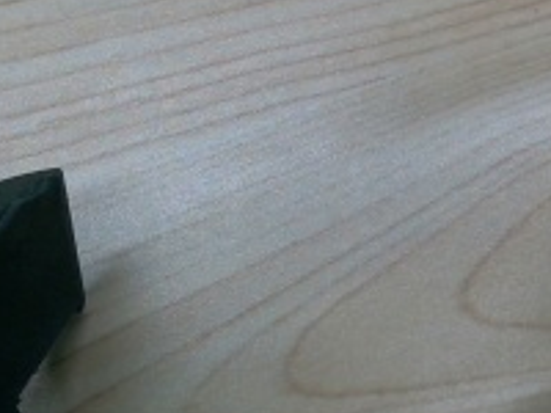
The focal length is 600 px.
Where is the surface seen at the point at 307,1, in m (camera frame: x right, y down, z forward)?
(0.007, -0.042, 0.122)

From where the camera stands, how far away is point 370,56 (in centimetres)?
11.6

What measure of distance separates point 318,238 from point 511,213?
3.4 centimetres

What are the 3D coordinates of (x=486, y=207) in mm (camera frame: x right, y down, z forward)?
(37, 0, 102)

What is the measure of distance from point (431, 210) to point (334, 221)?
17 millimetres

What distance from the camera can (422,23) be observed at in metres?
0.118

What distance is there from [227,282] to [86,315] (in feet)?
0.075

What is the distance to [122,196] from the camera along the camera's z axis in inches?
4.21

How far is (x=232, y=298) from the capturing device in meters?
0.099

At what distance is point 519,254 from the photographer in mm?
98

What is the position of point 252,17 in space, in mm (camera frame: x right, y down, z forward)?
(-4, -38, 121)

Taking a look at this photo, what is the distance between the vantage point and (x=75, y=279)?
0.092m

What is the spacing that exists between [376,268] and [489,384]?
0.025 metres

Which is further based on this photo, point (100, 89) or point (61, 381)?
point (100, 89)

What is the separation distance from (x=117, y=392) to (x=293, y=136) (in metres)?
0.052

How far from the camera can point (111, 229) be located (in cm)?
10.5

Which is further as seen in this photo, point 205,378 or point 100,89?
point 100,89

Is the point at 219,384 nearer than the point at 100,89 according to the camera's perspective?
Yes

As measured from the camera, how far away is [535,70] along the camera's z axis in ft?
0.368

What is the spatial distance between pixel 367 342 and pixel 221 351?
0.076 feet

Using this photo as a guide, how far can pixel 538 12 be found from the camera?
0.386ft
